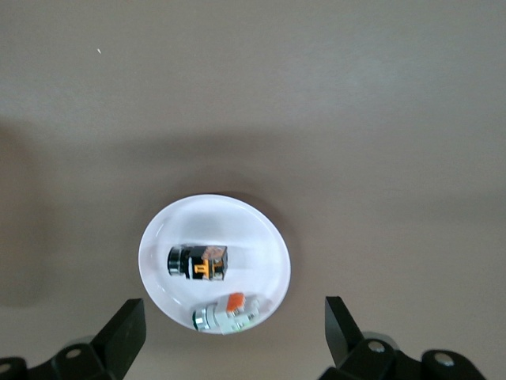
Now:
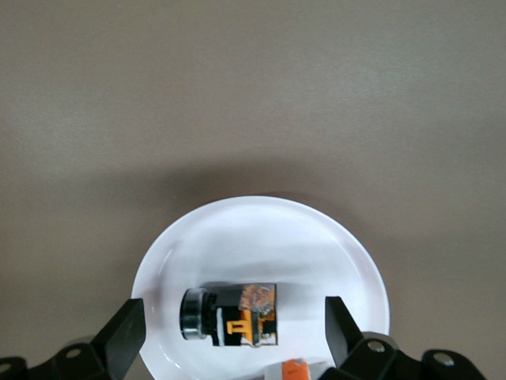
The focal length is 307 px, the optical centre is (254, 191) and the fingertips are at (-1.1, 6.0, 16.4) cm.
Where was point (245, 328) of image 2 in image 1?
[205, 269]
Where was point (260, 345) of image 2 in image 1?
[213, 280]
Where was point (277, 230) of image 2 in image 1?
[228, 215]
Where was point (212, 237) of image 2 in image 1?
[189, 216]
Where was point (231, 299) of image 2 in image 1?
[197, 253]
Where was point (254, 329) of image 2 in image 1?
[210, 270]
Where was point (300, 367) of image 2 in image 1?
[239, 296]
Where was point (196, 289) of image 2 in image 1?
[178, 247]
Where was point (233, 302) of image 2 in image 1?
[198, 254]
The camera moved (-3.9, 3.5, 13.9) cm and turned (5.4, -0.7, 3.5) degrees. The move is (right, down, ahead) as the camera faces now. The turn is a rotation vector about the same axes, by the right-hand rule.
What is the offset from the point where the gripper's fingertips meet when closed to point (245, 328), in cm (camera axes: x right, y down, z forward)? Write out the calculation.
Match in image 1: (205, 269)
Lens distortion: small
Without the rotation = (205, 269) rotated by (-5.4, 0.7, -3.5) degrees = (213, 303)
Shift in x = 213 − 245 = -32 px
Pixels from centre = 213 − 254 = -41 px
Depth = (focal length × move right − pixels from centre × move ahead) ÷ shift = (307 × (-3.9) − (-41) × 13.9) ÷ (-32) = (-1197.3 − (-569.9)) ÷ (-32) = -627.4 ÷ (-32) = 19.6 cm
Right of the camera = (x − centre x) × depth ÷ focal length = (245 − 254) × 19.6 ÷ 307 = -0.6 cm
Down from the camera = (y − centre y) × depth ÷ focal length = (328 − 191) × 19.6 ÷ 307 = 8.7 cm
Offset = (right, down, depth) − fingertips = (-0.6, 8.7, 19.6) − (-1.1, 6.0, 16.4) = (0.5, 2.7, 3.2) cm
Between the fingers? no
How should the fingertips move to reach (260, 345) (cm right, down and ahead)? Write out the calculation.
Match in image 1: (213, 280)
Lens distortion: small
Without the rotation = (213, 280) rotated by (-5.4, 0.7, -3.5) degrees = (222, 315)
Shift in x = 222 − 260 = -38 px
Pixels from centre = 222 − 254 = -32 px
Depth = (focal length × move right − pixels from centre × move ahead) ÷ shift = (307 × (-3.9) − (-32) × 13.9) ÷ (-38) = (-1197.3 − (-444.8)) ÷ (-38) = -752.5 ÷ (-38) = 19.8 cm
Right of the camera = (x − centre x) × depth ÷ focal length = (260 − 254) × 19.8 ÷ 307 = 0.4 cm
Down from the camera = (y − centre y) × depth ÷ focal length = (345 − 191) × 19.8 ÷ 307 = 9.9 cm
Offset = (right, down, depth) − fingertips = (0.4, 9.9, 19.8) − (-1.1, 6.0, 16.4) = (1.5, 3.9, 3.4) cm
Between the fingers? no
